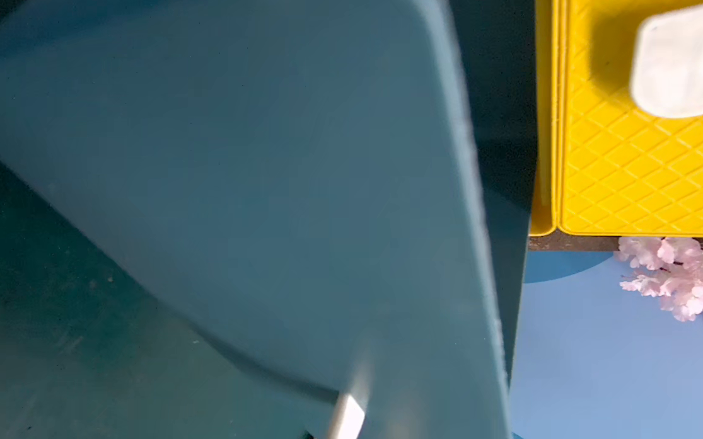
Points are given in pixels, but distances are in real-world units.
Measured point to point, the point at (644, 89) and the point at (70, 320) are 21 centimetres apart.
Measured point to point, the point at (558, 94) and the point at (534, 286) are 59 centimetres apart.
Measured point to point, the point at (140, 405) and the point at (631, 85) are 21 centimetres apart.
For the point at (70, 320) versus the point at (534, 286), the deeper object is the point at (534, 286).
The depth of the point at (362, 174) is 5 centimetres.
